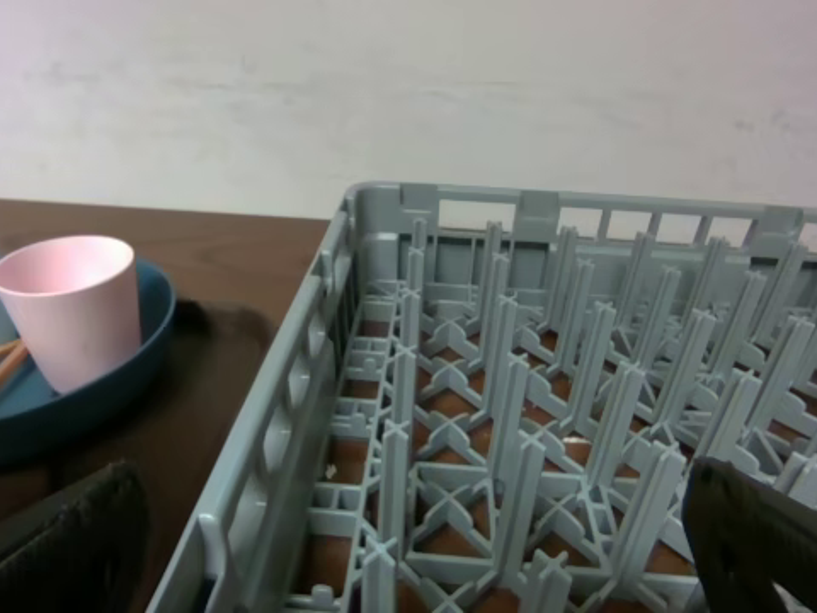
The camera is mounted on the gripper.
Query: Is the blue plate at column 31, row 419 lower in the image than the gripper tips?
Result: no
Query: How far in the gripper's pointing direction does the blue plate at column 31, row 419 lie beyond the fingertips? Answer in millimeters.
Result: 156 mm
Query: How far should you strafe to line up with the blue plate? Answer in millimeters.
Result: left: 190 mm
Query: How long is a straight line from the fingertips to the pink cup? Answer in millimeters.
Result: 272 mm
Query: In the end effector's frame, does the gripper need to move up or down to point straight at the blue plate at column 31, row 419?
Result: down
